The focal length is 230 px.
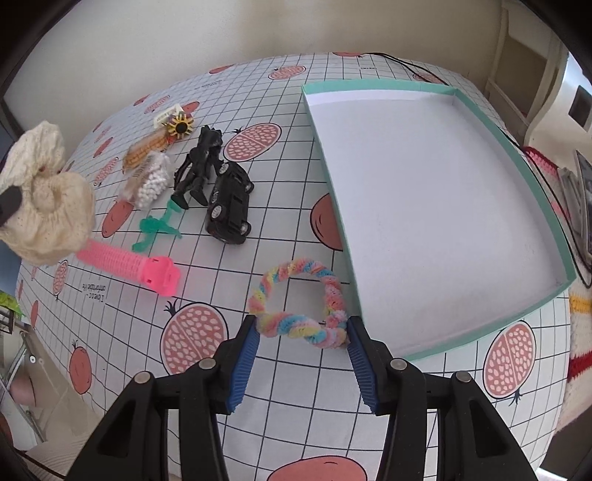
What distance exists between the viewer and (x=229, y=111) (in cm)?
26.7

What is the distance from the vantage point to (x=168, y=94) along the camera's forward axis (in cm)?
37.4

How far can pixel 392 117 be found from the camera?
0.211m

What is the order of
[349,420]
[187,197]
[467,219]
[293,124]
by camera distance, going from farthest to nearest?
[293,124] > [187,197] > [467,219] > [349,420]

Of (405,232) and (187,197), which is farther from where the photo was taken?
(187,197)

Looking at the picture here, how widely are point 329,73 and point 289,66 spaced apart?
0.315 ft

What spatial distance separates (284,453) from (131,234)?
259 millimetres

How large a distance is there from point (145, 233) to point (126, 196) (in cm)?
6.6

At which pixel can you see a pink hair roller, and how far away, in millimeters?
(130,266), 139 millimeters

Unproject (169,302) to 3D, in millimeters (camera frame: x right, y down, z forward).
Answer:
(-110, 35, 168)

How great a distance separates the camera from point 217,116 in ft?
0.876

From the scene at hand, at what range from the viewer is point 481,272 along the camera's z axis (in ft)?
0.452

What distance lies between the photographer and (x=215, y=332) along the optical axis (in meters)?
0.154

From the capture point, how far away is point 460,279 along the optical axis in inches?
5.50

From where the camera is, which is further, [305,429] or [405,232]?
[405,232]

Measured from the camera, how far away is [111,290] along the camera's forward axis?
0.603ft

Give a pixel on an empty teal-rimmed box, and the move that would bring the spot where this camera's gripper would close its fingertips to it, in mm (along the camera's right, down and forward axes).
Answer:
(437, 89), offset (191, -275, 76)

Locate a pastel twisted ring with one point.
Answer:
[300, 303]

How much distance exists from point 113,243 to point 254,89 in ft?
1.011

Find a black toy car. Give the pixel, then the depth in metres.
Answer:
(229, 207), 0.161 metres

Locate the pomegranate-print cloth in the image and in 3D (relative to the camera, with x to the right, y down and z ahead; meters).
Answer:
[333, 400], at (0.022, 0.090, 0.126)

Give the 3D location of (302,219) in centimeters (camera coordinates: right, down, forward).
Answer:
(0.2, -3.2, 17.8)
